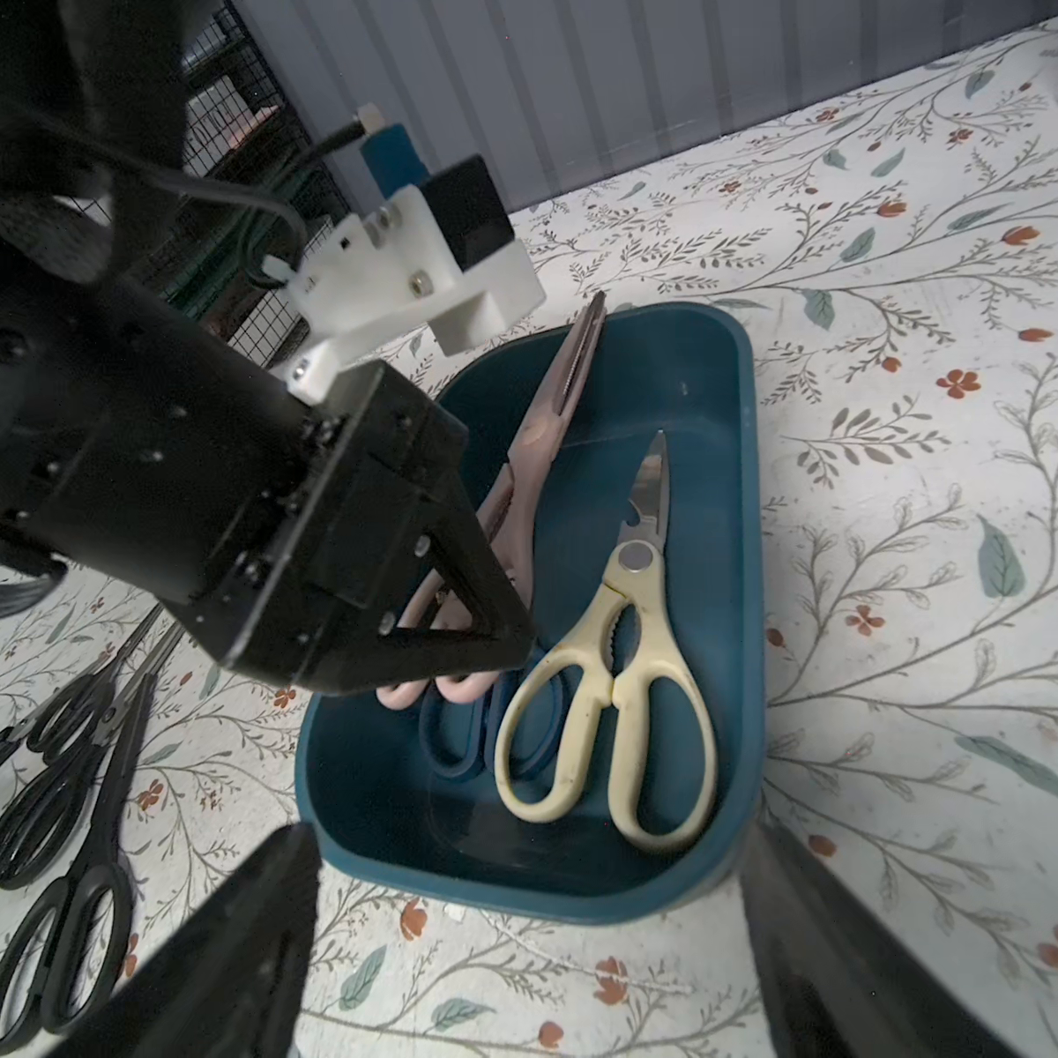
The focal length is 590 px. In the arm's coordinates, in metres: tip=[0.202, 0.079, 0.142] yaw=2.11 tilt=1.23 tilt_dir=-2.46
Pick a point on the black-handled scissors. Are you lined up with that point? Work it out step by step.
Black-handled scissors: at (36, 824)
Going straight down, the gripper lands at: (708, 978)
Offset right in the picture ≈ -0.368 m
Offset up in the picture ≈ 0.080 m
Picture right, in the arm's axes = (cos(yaw), sin(yaw)) = (cos(2.11), sin(2.11)) = (-0.513, 0.858)
Picture up, in the arm's axes = (-sin(yaw), cos(yaw)) = (-0.858, -0.513)
Move = offset right * picture right + offset up * picture up = -0.368 * (-0.513, 0.858) + 0.080 * (-0.858, -0.513) = (0.120, -0.357) m
Goal = tip + move = (0.202, 0.079) + (0.120, -0.357) = (0.322, -0.278) m
Distance to move = sqrt(0.120^2 + (-0.357)^2) = 0.377 m
Lined up (within 0.02 m)? 0.377 >= 0.02, so no
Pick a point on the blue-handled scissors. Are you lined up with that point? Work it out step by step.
Blue-handled scissors: at (524, 769)
Going straight down, the gripper lands at: (708, 978)
Offset right in the picture ≈ -0.059 m
Offset up in the picture ≈ 0.065 m
Picture right, in the arm's axes = (cos(yaw), sin(yaw)) = (cos(2.11), sin(2.11)) = (-0.513, 0.858)
Picture up, in the arm's axes = (-sin(yaw), cos(yaw)) = (-0.858, -0.513)
Move = offset right * picture right + offset up * picture up = -0.059 * (-0.513, 0.858) + 0.065 * (-0.858, -0.513) = (-0.026, -0.084) m
Goal = tip + move = (0.202, 0.079) + (-0.026, -0.084) = (0.176, -0.005) m
Distance to move = sqrt((-0.026)^2 + (-0.084)^2) = 0.088 m
Lined up (within 0.02 m)? 0.088 >= 0.02, so no
